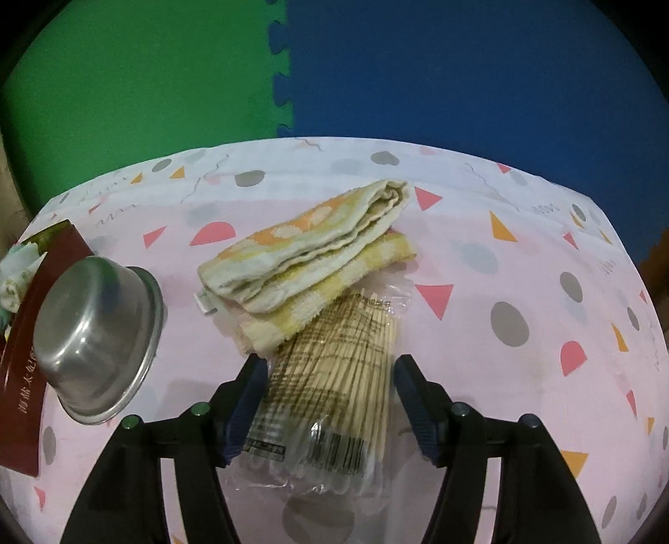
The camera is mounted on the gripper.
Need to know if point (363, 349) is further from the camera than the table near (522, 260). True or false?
false
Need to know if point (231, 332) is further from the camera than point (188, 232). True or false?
false
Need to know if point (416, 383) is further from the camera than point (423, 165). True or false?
false
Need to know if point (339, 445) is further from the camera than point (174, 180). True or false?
false
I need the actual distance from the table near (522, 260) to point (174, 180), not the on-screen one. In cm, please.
36.1 centimetres
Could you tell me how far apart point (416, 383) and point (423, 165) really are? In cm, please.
23.7 centimetres
